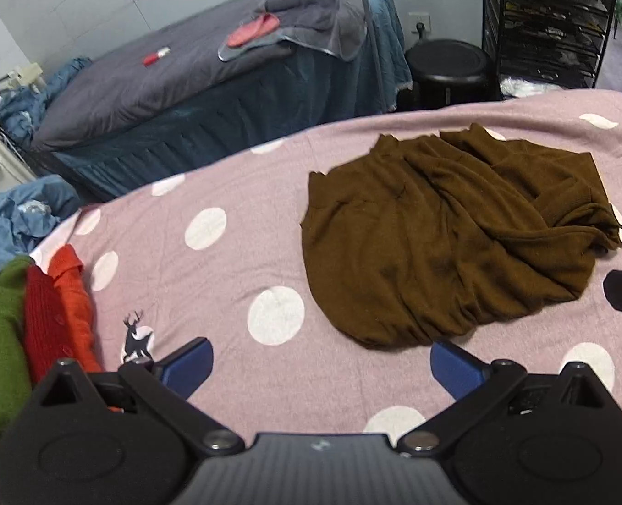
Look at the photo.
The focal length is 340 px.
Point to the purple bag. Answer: no purple bag in this image
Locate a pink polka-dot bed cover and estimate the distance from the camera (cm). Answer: (234, 262), 40.1 cm
